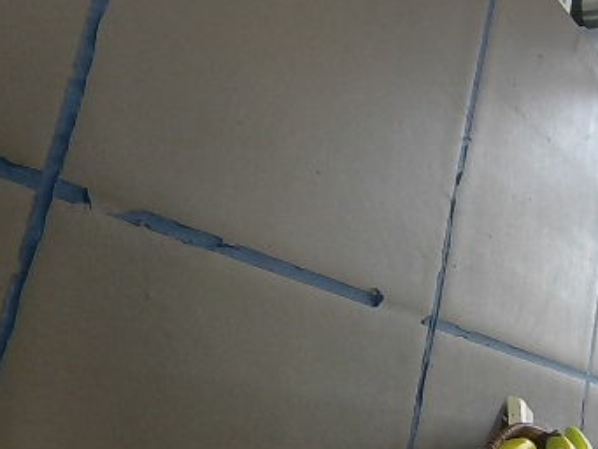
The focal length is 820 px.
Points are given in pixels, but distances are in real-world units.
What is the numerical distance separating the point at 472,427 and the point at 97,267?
18.16 inches

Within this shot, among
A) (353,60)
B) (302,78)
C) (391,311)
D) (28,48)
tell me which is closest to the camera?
(28,48)

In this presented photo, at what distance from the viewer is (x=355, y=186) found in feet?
2.04

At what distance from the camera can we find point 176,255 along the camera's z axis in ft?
1.62

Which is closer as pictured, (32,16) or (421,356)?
(32,16)

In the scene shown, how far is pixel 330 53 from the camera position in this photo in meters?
0.60

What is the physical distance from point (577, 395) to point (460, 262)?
0.35 m

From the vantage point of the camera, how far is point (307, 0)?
57.5 cm

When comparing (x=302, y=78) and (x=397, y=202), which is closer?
(x=302, y=78)

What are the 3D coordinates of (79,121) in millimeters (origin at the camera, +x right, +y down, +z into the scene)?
(-113, -54, 441)

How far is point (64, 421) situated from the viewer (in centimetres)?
44.0

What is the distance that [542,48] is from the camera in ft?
2.86

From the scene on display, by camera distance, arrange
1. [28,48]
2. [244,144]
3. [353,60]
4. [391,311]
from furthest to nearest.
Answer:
[391,311] → [353,60] → [244,144] → [28,48]

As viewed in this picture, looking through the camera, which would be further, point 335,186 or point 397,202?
point 397,202

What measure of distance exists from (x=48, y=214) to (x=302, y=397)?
238 mm

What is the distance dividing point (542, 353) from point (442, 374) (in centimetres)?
21.9

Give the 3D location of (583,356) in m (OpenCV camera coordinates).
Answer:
(0.355, 0.166, 0.991)

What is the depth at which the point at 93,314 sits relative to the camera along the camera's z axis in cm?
45.2

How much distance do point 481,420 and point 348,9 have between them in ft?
1.39

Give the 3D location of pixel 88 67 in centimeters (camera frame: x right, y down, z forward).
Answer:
(-11.0, -8.3, 44.5)

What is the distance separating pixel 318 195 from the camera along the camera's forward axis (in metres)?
0.59

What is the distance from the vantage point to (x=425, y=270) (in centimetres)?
70.4

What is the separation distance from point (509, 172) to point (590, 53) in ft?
0.88
